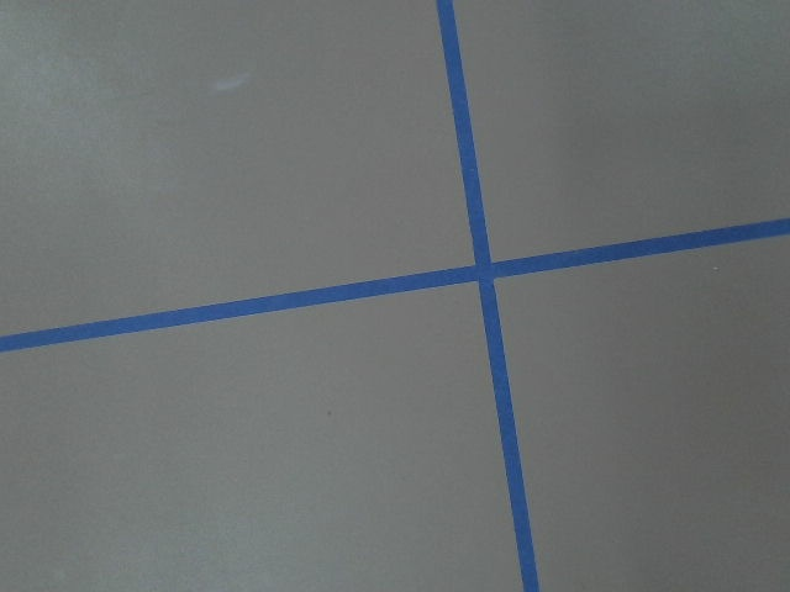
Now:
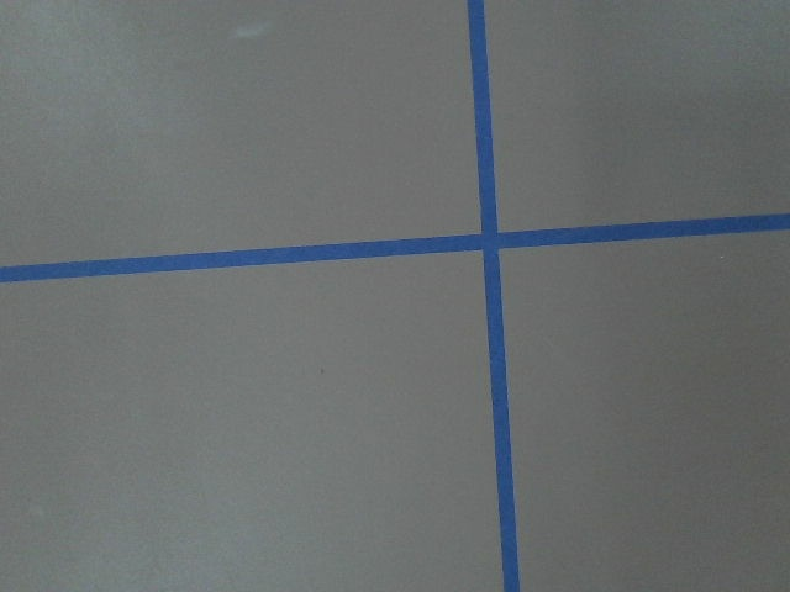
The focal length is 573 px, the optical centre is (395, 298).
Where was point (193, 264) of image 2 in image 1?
[192, 318]
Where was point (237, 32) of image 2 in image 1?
[217, 86]
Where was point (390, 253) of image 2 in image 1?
[386, 291]
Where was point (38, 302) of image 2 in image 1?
[42, 368]
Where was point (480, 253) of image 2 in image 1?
[476, 284]
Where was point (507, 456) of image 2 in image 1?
[520, 483]
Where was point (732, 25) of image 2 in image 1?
[706, 38]
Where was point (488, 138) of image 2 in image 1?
[473, 170]
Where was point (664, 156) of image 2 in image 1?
[650, 173]
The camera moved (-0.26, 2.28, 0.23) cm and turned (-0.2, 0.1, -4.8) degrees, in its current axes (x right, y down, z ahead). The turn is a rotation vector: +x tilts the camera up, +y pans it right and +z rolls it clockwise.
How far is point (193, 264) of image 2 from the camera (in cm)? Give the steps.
Match in image 1: (192, 318)
Lens distortion: small
Without the rotation = (192, 318) rotated by (0.2, -0.1, 4.8) degrees = (190, 299)
Disparity in y = 299 - 264 = 35 px
Pixels from centre = 299 - 298 = 1 px
Depth = (focal length · move down - pixels from centre · move ahead) / disparity = (573 · 2.28 - 1 · 0.23) / 35 = (1306.44 - 0.23) / 35 = 1306.21 / 35 = 37.3 cm
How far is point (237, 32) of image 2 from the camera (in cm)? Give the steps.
Match in image 1: (217, 86)
Lens distortion: small
Without the rotation = (217, 86) rotated by (0.2, -0.1, 4.8) degrees = (234, 69)
Disparity in y = 69 - 32 = 37 px
Pixels from centre = 69 - 298 = -229 px
Depth = (focal length · move down - pixels from centre · move ahead) / disparity = (573 · 2.28 - (-229) · 0.23) / 37 = (1306.44 - (-52.67)) / 37 = 1359.11 / 37 = 36.7 cm
